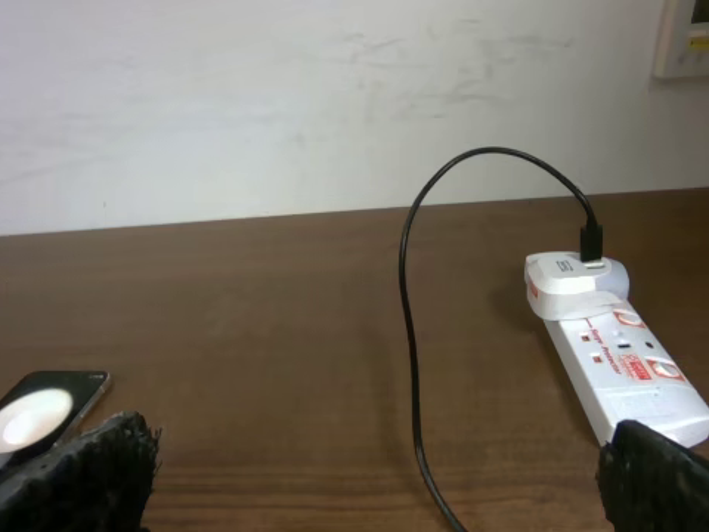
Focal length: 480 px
In which direction and by how much should the end effector translate sideways to align with the white adapter seen at 628,379 in mm? Count right as positive.
Answer:
154
you're the gripper. is the phone seen at 34,418 less than 780 mm from your fingertips? (Y/N)
Answer:
Y
How far ahead along the tool axis is the white adapter seen at 628,379 from the TCP in mm?
Answer:
173
